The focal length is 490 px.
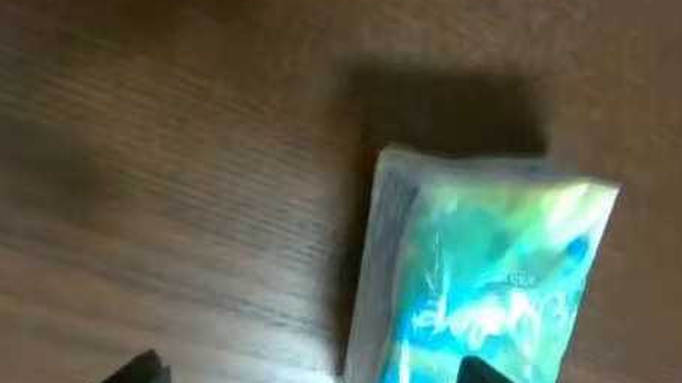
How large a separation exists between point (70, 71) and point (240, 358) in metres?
0.083

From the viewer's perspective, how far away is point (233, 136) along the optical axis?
0.367 feet

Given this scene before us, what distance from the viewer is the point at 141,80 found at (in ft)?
0.336

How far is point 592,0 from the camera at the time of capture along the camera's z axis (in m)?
0.129

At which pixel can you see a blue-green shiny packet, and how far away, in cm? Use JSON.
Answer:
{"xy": [479, 293], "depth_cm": 11.3}

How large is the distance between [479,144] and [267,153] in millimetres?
56

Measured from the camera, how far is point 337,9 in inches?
4.34

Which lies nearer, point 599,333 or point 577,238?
point 577,238

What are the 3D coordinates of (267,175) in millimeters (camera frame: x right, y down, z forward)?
(-18, -4, 117)

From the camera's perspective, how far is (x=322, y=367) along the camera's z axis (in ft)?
0.458

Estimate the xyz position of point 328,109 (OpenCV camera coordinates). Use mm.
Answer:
(-3, -19, 117)

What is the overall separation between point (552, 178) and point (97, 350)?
0.118 m

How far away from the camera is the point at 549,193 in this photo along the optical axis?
0.111m

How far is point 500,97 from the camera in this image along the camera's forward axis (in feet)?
0.425

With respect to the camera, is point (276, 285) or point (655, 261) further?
point (655, 261)

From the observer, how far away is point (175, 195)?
0.112m

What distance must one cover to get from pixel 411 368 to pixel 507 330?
0.082 ft

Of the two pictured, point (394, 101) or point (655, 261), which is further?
point (655, 261)
